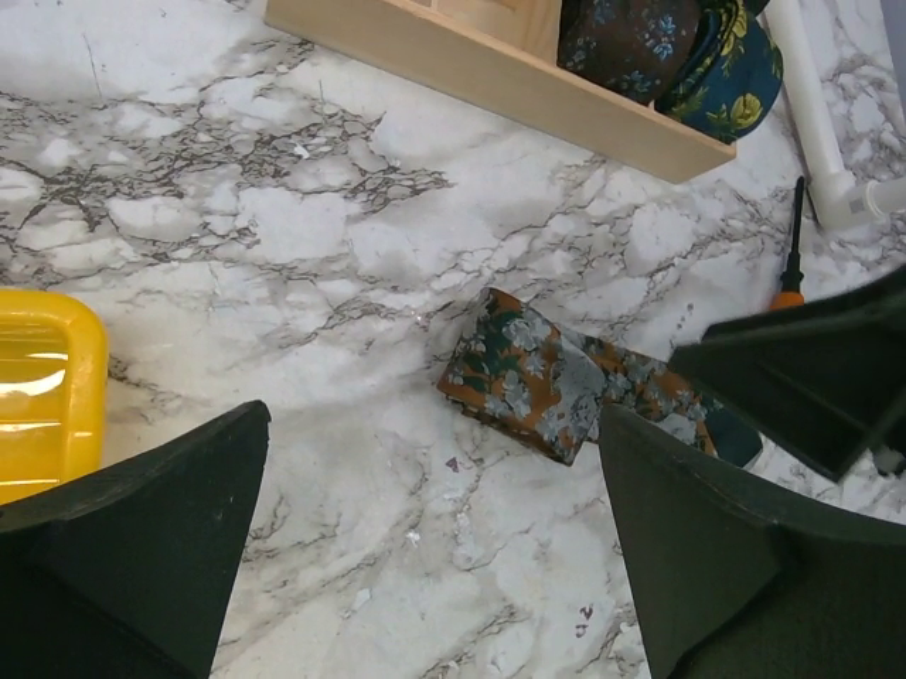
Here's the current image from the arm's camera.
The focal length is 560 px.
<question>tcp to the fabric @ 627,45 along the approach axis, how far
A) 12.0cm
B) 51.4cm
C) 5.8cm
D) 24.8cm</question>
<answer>D</answer>
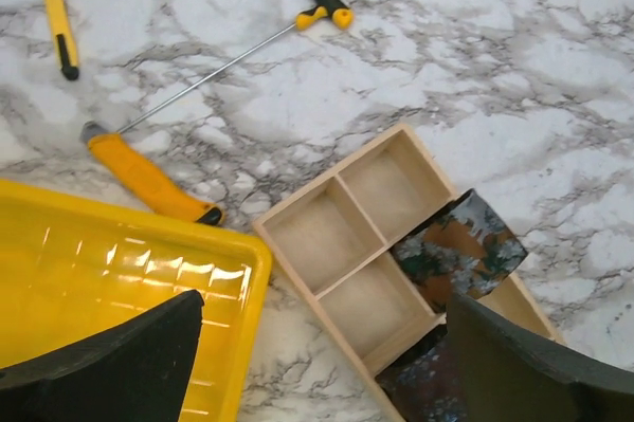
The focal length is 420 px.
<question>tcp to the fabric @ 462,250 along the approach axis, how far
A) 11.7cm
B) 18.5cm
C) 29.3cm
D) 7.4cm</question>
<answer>A</answer>
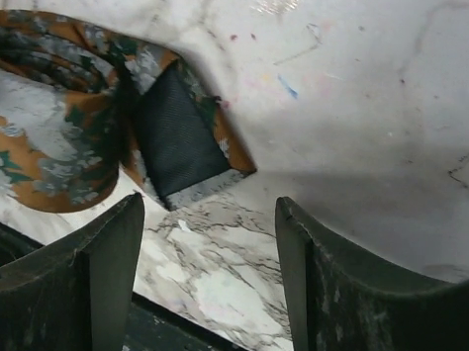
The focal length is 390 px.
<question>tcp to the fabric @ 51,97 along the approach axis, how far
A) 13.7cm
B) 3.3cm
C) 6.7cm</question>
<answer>B</answer>
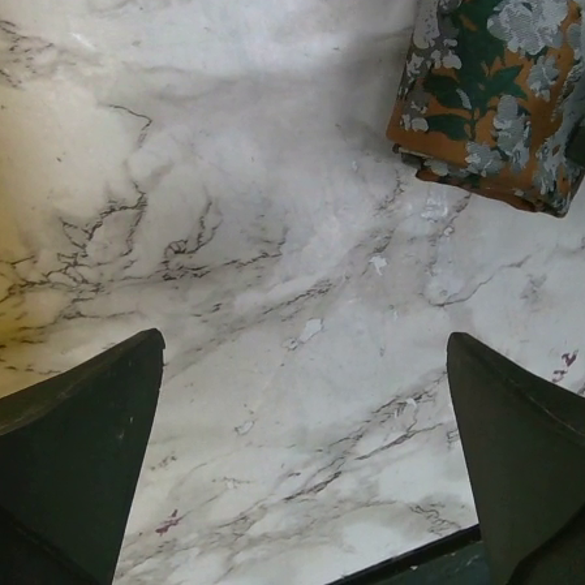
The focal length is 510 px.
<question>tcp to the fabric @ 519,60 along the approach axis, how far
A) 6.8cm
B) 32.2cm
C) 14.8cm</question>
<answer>A</answer>
